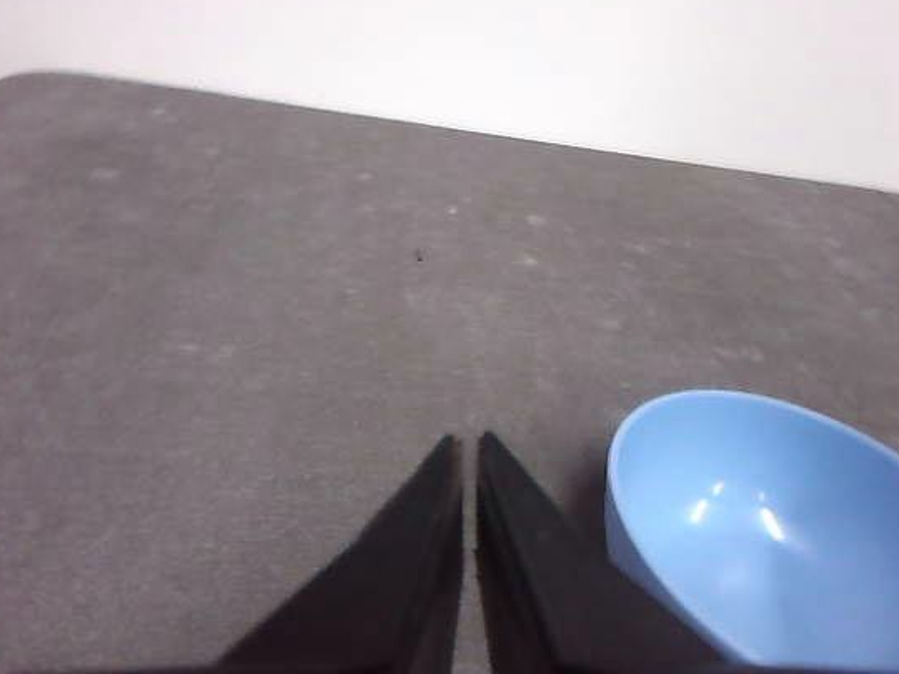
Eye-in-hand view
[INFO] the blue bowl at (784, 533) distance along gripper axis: 151 millimeters
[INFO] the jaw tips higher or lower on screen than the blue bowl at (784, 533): Higher
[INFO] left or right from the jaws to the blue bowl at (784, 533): Right
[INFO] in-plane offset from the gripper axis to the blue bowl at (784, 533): Right by 128 millimeters, down by 138 millimeters
